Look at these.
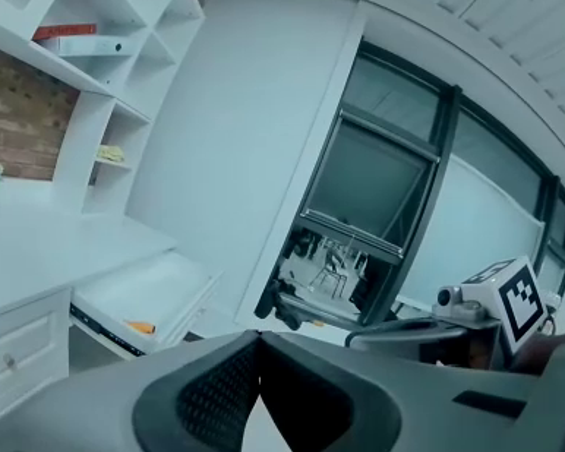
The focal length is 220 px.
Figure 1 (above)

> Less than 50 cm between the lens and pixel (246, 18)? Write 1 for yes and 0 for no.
0
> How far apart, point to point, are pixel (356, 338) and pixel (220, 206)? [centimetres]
115 cm
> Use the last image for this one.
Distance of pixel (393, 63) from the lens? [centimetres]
155 cm
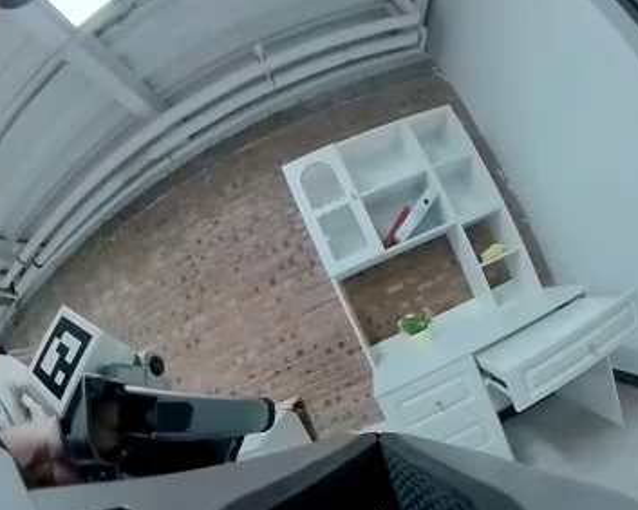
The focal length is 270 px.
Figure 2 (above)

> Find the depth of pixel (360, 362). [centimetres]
153 cm
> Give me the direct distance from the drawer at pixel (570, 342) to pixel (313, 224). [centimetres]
119 cm
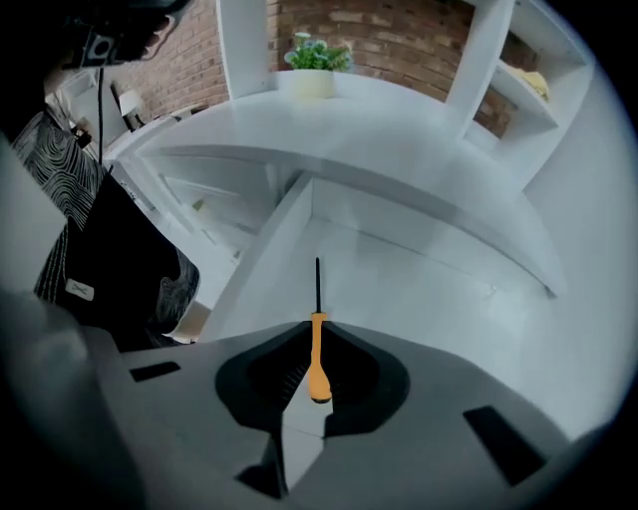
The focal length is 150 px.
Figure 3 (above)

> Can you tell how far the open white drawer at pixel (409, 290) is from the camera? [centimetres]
18 cm
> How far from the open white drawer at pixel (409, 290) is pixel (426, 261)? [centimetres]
6 cm
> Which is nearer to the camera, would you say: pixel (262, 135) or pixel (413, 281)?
pixel (262, 135)
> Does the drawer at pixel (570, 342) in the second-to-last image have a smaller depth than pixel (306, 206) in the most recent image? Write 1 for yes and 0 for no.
0
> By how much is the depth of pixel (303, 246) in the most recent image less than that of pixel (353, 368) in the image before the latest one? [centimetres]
134 cm
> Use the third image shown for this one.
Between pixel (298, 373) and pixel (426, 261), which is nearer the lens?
pixel (298, 373)
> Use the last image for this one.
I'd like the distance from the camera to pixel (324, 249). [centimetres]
20 cm
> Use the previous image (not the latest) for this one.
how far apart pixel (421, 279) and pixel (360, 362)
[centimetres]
63 cm
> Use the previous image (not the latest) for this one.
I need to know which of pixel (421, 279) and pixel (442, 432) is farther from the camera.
pixel (421, 279)
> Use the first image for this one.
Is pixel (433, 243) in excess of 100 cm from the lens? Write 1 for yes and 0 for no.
1
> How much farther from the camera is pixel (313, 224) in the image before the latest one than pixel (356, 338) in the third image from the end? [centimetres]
121 cm
